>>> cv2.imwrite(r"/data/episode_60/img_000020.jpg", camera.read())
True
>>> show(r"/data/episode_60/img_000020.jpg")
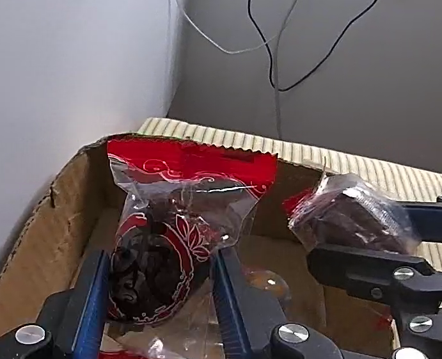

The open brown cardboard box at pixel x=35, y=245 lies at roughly 7 inches from the camera.
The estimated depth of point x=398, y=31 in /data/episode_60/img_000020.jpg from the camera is 23 inches.
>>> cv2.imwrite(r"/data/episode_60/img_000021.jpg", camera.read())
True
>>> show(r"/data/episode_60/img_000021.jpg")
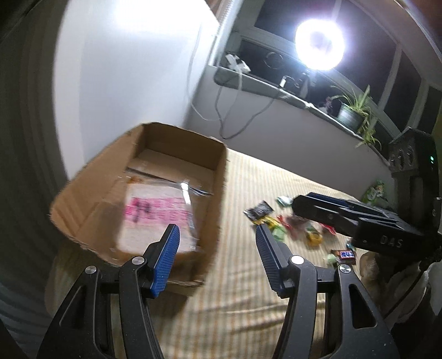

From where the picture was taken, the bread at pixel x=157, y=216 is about 7 inches away.
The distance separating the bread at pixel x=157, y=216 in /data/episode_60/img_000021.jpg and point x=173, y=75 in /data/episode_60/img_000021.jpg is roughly 14 inches.
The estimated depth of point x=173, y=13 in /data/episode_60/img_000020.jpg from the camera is 19 inches.
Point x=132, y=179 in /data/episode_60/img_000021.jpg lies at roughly 8 inches from the camera.
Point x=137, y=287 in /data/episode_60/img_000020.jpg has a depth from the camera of 4 inches.
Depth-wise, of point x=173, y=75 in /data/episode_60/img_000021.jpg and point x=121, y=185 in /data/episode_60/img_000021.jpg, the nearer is point x=121, y=185 in /data/episode_60/img_000021.jpg.
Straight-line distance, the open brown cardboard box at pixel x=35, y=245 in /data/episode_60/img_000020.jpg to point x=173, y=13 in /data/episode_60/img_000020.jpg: 16 inches.
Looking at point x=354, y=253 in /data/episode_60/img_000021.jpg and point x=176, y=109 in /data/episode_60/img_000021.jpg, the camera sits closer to point x=354, y=253 in /data/episode_60/img_000021.jpg.
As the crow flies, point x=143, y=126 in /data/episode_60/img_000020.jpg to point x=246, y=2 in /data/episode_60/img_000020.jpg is 14 inches.
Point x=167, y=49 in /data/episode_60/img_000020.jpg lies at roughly 20 inches from the camera.
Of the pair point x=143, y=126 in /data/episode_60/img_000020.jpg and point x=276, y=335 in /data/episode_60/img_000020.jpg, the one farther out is point x=143, y=126 in /data/episode_60/img_000020.jpg.
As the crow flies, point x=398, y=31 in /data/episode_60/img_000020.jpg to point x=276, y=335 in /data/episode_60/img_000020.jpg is 26 inches.
